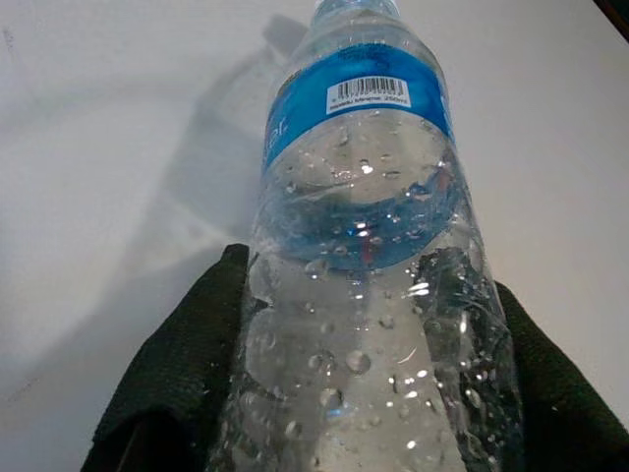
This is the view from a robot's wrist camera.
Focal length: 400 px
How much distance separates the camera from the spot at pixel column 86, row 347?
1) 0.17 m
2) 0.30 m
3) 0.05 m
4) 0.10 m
4
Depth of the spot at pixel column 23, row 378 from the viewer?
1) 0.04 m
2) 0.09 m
2
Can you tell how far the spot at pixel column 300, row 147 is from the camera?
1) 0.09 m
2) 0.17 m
1
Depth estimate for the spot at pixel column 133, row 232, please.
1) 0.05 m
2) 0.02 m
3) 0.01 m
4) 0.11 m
4
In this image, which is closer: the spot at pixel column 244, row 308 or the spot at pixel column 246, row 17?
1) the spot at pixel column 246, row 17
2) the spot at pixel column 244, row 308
2
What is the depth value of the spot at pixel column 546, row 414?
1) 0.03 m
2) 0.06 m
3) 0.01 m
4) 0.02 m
2
